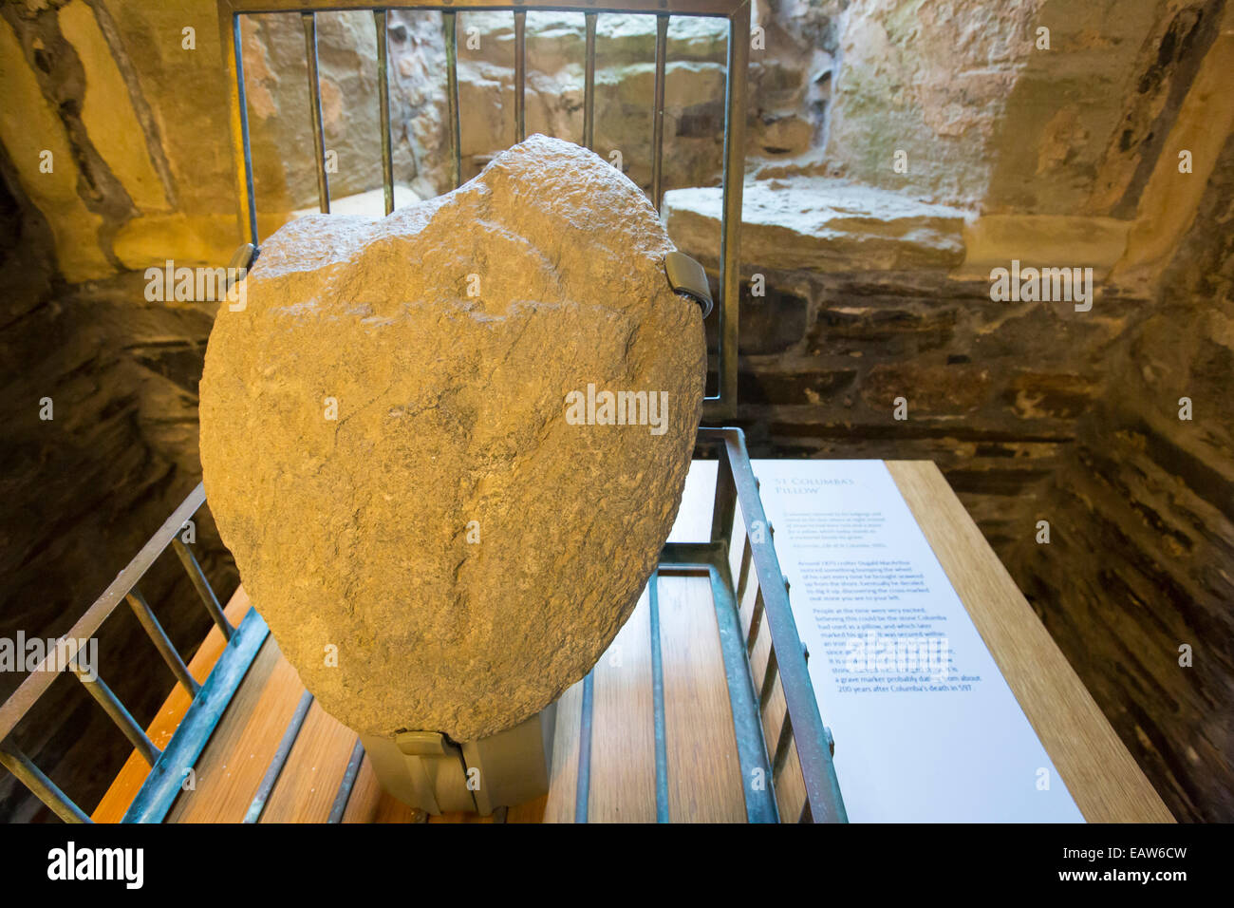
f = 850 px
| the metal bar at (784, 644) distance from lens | 68.2 cm. |
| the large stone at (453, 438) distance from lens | 56.5 cm. |
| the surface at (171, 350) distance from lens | 124.2 cm. |
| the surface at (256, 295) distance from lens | 60.8 cm. |
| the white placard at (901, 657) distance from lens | 89.2 cm. |
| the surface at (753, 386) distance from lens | 126.2 cm. |
